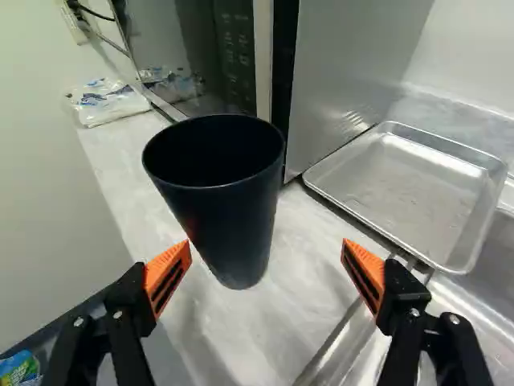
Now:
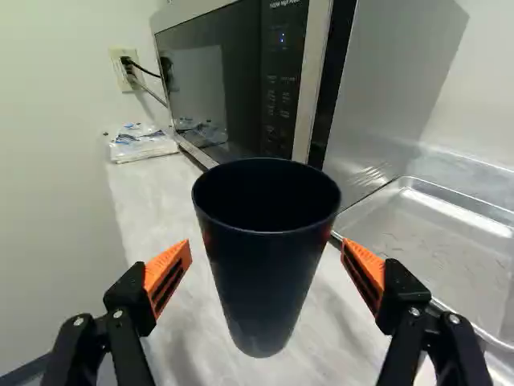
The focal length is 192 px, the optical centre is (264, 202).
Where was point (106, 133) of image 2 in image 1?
[70, 95]
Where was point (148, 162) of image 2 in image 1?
[121, 123]
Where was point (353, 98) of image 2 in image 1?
[316, 36]
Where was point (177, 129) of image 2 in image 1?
[144, 83]
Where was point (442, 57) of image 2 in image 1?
out of view
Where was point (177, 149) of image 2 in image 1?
[148, 107]
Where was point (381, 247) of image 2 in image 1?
[356, 193]
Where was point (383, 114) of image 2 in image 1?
[356, 53]
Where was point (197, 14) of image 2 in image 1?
out of view
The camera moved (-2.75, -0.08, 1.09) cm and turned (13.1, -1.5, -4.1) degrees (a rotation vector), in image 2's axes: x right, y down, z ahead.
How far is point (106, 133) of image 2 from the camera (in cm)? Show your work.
Same point in image 1: (70, 95)
Lens distortion: too large to triangulate
Depth: about 57.8 cm
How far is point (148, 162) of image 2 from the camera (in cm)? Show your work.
Same point in image 1: (121, 123)
Lens distortion: small
Corrected for the turn = (121, 123) rotated by (-13.1, 1.5, 4.1) degrees = (142, 163)
Disparity in x = 142 - 148 = -6 px, too small to triangulate
Depth: about 54.9 cm
